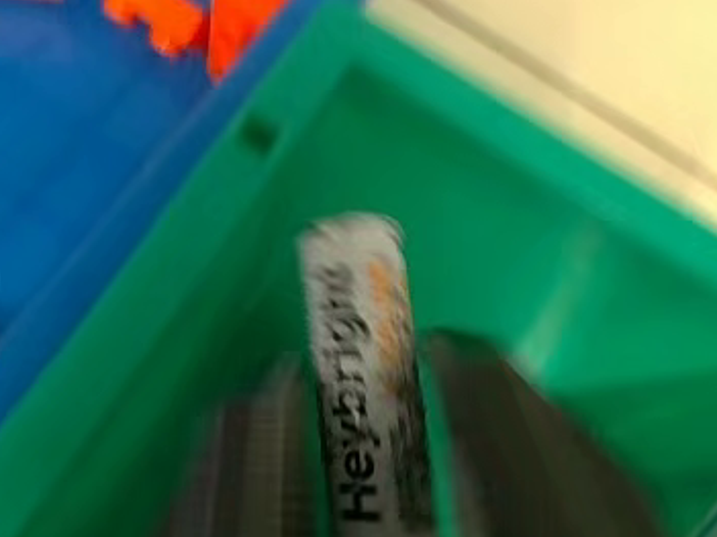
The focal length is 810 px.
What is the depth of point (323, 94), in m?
0.135
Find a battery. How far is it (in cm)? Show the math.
Position in the image: (364, 409)
Endpoints: (320, 414), (421, 402)
Apparent span = √((421 - 320)² + (414 - 402)²) = 102 px
Physical span ≈ 1.3 cm
Distance from the camera = focal length · physical span / apparent span = 810 · 1.3 / 102 = 10.3 cm
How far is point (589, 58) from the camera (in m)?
0.260
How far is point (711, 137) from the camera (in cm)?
26.4
